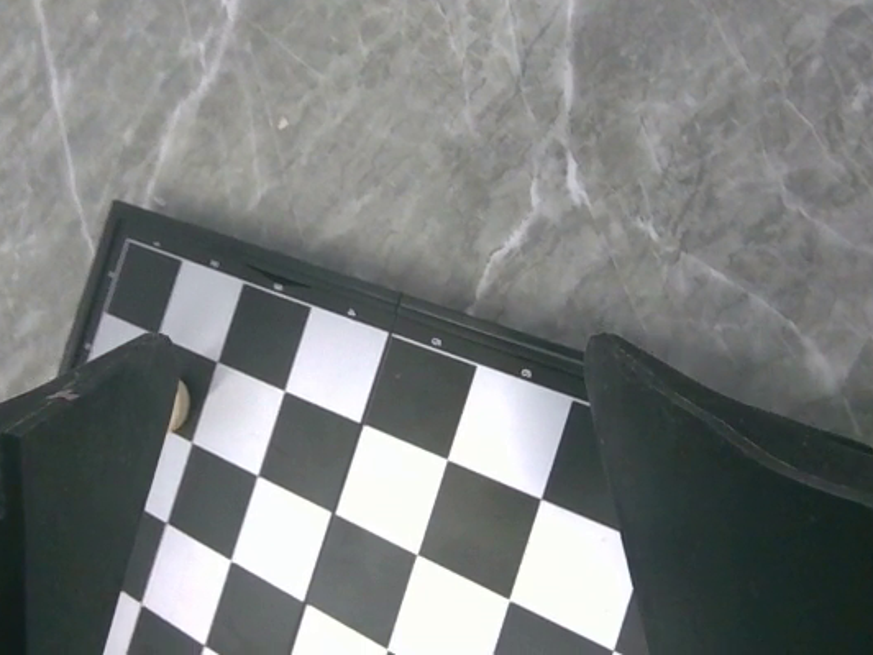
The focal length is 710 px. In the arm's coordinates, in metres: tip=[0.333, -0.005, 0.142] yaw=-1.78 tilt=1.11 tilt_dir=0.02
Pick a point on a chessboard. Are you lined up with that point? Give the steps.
Chessboard: pixel (381, 511)
Where the gripper would land, going straight down: (523, 366)
Error right in the picture ≈ -0.054 m
Error up in the picture ≈ -0.052 m
Picture right, in the arm's axes = (cos(yaw), sin(yaw)) = (cos(-1.78), sin(-1.78)) = (-0.208, -0.978)
Picture up, in the arm's axes = (-sin(yaw), cos(yaw)) = (0.978, -0.208)
Move = error right × picture right + error up × picture up = -0.054 × (-0.208, -0.978) + (-0.052) × (0.978, -0.208) = (-0.040, 0.064) m
Goal = tip + move = (0.333, -0.005) + (-0.040, 0.064) = (0.293, 0.059) m
Distance to move = √((-0.040)² + 0.064²) = 0.075 m
Lined up (within 0.02 m)? 0.075 ≥ 0.02, so no
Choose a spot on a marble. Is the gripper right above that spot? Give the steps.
Marble: pixel (657, 104)
Where the gripper would land, going straight down: (523, 366)
Error right in the picture ≈ 0.049 m
Error up in the picture ≈ 0.096 m
Picture right, in the arm's axes = (cos(yaw), sin(yaw)) = (cos(-1.78), sin(-1.78)) = (-0.208, -0.978)
Picture up, in the arm's axes = (-sin(yaw), cos(yaw)) = (0.978, -0.208)
Move = error right × picture right + error up × picture up = 0.049 × (-0.208, -0.978) + 0.096 × (0.978, -0.208) = (0.084, -0.068) m
Goal = tip + move = (0.333, -0.005) + (0.084, -0.068) = (0.417, -0.073) m
Distance to move = √(0.084² + (-0.068)²) = 0.108 m
Lined up (within 0.02 m)? 0.108 ≥ 0.02, so no
